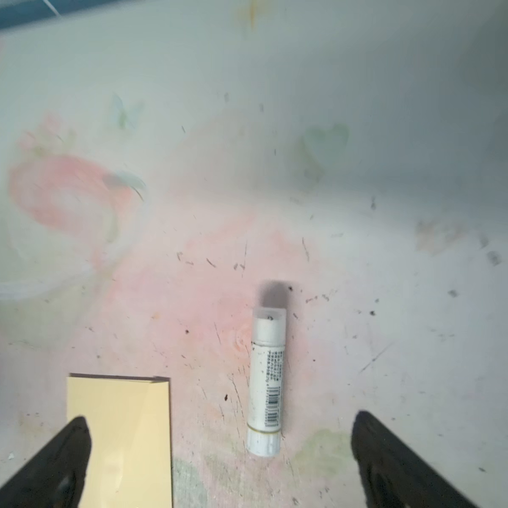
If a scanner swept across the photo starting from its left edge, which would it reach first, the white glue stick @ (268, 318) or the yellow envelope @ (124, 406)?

The yellow envelope.

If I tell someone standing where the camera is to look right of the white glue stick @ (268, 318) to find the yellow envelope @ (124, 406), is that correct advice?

No.

